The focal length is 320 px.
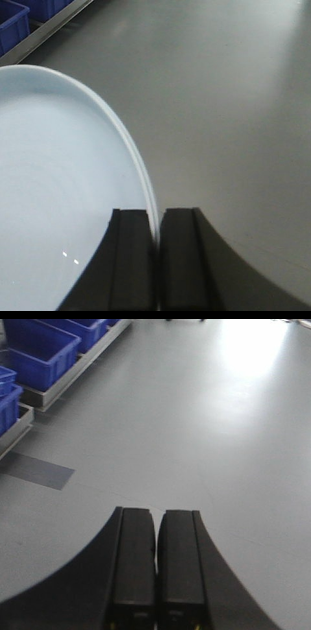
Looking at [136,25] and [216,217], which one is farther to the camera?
[136,25]

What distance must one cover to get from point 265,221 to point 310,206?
0.605 feet

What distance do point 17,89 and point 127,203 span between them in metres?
0.089

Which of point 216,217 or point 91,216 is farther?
point 216,217

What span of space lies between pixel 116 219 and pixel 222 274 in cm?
4.2

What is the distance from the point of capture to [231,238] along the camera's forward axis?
45.21 inches

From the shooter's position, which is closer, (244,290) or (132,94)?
(244,290)

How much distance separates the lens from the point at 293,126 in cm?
147.4

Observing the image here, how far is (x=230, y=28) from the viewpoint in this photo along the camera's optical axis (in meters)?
2.079

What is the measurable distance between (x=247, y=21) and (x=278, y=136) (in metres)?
1.049

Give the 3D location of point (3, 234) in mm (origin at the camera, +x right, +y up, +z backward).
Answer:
(-77, -40, -164)

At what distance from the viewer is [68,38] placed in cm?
212.6

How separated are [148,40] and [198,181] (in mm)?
1149

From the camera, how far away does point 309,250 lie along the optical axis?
1106 mm

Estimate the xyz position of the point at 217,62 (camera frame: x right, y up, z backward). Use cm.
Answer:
(36.1, 53.8, -184.2)

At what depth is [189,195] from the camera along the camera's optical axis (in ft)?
4.186

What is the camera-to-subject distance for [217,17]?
2.179m

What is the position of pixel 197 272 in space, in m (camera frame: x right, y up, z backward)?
(0.011, -0.030, -0.083)

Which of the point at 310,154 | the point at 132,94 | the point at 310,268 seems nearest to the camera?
the point at 310,268

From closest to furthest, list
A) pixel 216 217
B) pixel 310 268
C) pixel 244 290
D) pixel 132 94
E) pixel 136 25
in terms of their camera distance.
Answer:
pixel 244 290 < pixel 310 268 < pixel 216 217 < pixel 132 94 < pixel 136 25

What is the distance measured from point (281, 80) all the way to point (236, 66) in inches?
9.98

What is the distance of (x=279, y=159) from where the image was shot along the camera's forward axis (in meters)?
1.355

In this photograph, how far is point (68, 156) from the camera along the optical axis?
0.162 meters
